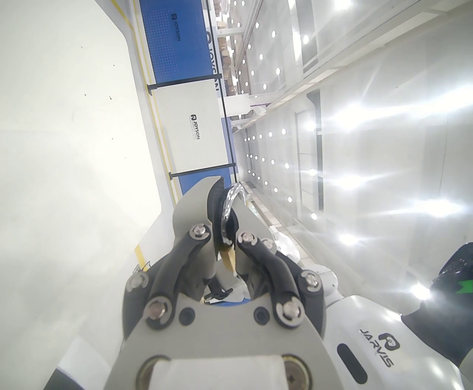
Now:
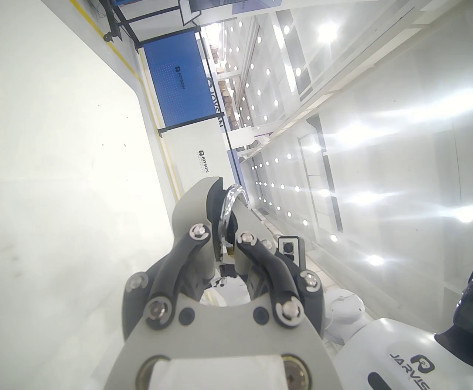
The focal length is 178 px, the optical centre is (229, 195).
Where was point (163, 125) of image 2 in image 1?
[153, 81]
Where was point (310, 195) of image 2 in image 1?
[298, 173]
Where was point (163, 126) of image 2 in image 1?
[153, 82]
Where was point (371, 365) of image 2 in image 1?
[341, 338]
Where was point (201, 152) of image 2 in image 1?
[193, 116]
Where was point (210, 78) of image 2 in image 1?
[209, 32]
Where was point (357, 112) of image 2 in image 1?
[358, 93]
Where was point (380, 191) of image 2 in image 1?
[365, 176]
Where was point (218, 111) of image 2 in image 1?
[215, 72]
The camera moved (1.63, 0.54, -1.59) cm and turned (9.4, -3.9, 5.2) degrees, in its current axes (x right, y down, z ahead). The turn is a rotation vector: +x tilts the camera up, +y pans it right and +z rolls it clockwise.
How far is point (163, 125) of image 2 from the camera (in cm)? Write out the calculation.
In image 1: (153, 81)
Lens distortion: small
Without the rotation = (153, 81) rotated by (-9.4, 3.9, -5.2) degrees = (165, 127)
Shift in x = 165 - 163 = 2 px, too small to triangulate
Depth: about 300.1 cm
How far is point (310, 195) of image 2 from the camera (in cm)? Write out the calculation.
In image 1: (298, 173)
Lens distortion: small
Without the rotation = (298, 173) rotated by (-9.4, 3.9, -5.2) degrees = (311, 195)
Shift in x = 311 - 310 = 1 px, too small to triangulate
Depth: about 650.7 cm
